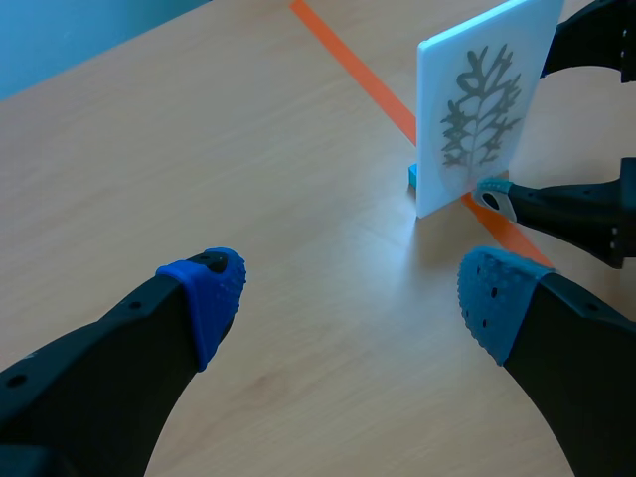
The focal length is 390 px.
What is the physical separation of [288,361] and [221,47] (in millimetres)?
399

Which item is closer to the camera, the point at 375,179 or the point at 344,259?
the point at 344,259

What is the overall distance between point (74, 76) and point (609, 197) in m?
0.620

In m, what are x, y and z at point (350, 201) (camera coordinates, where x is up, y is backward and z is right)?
(0.039, -0.340, 0.025)

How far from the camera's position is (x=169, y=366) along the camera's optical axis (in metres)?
0.093

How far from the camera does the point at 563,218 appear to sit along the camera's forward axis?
0.219 meters

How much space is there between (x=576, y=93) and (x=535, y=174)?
9.6 centimetres

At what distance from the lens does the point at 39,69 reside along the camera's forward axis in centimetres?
81.5

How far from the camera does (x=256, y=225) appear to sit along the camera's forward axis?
350 millimetres

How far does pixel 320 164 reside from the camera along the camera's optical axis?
0.365 meters

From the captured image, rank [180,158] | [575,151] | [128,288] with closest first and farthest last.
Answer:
[575,151], [128,288], [180,158]

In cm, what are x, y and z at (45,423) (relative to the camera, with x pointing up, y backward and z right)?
(-2.8, -6.0, -4.3)

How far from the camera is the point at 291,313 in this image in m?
0.304

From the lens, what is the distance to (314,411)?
0.880ft

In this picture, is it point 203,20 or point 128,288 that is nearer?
point 128,288

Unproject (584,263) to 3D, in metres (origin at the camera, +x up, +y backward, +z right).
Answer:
(-0.013, -0.274, 0.187)

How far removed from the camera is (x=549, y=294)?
0.289 feet

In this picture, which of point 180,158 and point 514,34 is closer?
point 514,34

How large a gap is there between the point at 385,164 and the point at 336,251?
0.094 meters

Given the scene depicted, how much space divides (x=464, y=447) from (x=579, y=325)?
196 millimetres

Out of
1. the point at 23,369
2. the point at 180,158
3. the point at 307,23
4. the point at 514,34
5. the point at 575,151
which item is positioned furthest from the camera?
the point at 307,23

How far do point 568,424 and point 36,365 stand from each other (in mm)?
108

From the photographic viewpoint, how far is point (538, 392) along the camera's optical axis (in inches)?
3.79
